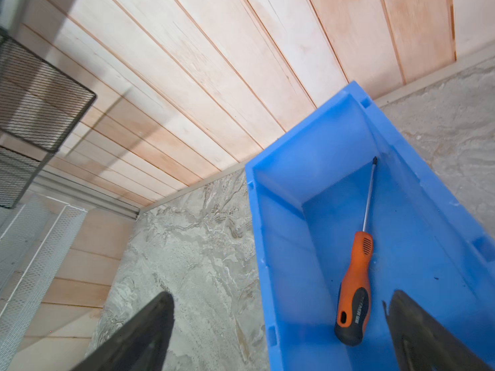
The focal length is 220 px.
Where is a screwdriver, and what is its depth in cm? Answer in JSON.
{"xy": [353, 303], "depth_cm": 21.5}
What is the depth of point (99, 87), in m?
0.395
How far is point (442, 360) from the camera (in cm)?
6.9
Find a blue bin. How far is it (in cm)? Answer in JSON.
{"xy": [438, 258], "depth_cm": 21.2}
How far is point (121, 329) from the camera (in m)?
0.071
